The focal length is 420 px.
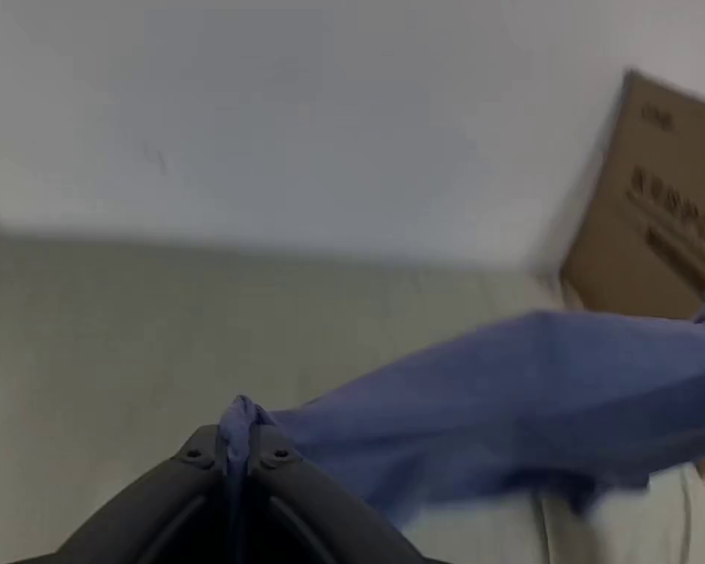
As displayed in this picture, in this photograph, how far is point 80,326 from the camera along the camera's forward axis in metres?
0.491

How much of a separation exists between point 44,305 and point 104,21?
46.6 cm

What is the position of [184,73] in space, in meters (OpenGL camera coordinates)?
(-0.257, 0.337, -0.582)

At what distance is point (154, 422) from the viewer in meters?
0.411

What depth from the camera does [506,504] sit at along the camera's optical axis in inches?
17.00

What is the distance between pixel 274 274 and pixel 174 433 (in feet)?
1.154

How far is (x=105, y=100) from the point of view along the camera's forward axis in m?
0.572

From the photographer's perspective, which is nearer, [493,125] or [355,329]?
[355,329]

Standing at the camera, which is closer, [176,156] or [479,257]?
[176,156]

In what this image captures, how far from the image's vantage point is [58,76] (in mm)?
525

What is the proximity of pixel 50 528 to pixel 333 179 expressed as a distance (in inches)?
26.37

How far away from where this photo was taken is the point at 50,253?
1.979ft

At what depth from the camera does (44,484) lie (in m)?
0.306

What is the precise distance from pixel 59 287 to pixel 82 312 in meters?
0.079

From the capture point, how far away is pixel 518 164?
2.627 ft

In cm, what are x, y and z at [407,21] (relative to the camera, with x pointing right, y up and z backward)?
(11.1, 41.7, -60.7)

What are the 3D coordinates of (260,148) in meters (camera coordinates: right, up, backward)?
(-0.152, 0.228, -0.684)

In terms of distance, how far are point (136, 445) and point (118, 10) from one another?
633mm

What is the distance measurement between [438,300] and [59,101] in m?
0.751

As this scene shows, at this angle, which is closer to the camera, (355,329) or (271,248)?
(355,329)

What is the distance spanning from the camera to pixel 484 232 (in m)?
0.876

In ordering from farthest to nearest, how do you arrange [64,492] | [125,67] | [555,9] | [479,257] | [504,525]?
1. [479,257]
2. [555,9]
3. [125,67]
4. [504,525]
5. [64,492]

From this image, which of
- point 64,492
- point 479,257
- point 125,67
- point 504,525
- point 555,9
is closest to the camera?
point 64,492
